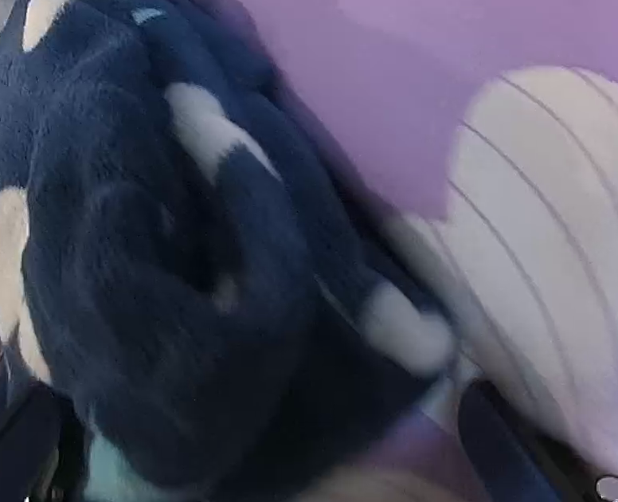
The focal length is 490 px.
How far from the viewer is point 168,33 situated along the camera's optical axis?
0.127 metres

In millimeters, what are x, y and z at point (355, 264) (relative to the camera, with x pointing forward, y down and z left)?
(101, 3, -10)

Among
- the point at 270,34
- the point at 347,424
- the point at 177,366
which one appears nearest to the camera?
the point at 177,366

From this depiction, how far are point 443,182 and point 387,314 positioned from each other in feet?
0.108

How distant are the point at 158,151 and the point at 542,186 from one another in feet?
0.256

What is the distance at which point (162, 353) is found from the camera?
3.13 inches

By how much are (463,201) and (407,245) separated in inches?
0.74

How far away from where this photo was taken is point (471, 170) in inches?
4.01

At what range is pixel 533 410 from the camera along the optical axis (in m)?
0.093

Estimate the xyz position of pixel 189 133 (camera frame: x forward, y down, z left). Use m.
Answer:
(0.103, -0.026, 0.026)

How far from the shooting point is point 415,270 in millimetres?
115

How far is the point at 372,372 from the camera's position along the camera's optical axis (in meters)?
0.097

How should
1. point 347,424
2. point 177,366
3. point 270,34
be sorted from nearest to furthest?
1. point 177,366
2. point 347,424
3. point 270,34

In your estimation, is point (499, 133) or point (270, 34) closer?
point (499, 133)

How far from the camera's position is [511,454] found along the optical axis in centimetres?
8.4

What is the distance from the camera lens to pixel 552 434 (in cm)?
8.9

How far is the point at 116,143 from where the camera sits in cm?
9.3

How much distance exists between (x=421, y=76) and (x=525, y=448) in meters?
0.083

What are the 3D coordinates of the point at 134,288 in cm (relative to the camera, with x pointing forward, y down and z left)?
(8.1, 0.7, 3.0)

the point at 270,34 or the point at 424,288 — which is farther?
the point at 270,34

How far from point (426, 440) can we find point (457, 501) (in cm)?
1.8

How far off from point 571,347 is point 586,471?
27 millimetres

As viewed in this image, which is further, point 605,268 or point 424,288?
point 424,288
